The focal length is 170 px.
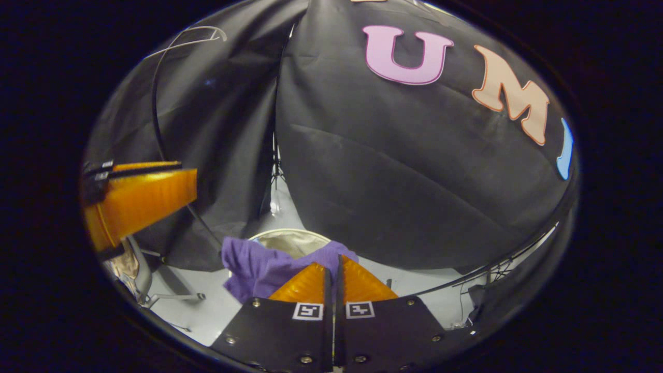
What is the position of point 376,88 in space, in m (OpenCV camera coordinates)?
(0.143, -0.376, 0.429)

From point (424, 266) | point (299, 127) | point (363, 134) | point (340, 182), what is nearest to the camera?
point (363, 134)

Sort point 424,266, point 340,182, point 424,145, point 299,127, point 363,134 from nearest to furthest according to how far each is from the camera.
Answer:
point 424,145, point 363,134, point 299,127, point 340,182, point 424,266

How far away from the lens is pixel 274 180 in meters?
0.929

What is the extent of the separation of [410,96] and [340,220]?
69.4 cm

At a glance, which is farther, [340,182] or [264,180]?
[264,180]

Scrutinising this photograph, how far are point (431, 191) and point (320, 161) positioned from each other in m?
0.459

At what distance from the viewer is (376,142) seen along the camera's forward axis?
1.790 ft

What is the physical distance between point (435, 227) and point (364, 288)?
662 millimetres

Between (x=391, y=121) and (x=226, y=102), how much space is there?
0.617 m

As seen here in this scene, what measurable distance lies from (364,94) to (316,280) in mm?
574

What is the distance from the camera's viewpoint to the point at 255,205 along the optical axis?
2.886 feet

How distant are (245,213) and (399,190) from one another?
2.749ft

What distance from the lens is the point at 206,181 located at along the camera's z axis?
0.669 m

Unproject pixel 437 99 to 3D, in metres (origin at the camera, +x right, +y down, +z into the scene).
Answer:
(0.325, -0.319, 0.359)

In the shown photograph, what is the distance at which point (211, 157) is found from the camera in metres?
0.623

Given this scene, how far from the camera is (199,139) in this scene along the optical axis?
0.552 meters

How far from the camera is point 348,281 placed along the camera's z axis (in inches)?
4.06

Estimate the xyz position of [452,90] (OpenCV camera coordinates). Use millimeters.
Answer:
(362, -343, 309)

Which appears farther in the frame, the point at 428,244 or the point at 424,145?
the point at 428,244

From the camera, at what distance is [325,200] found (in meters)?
0.789

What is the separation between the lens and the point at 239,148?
638mm

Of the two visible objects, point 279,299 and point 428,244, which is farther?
point 428,244
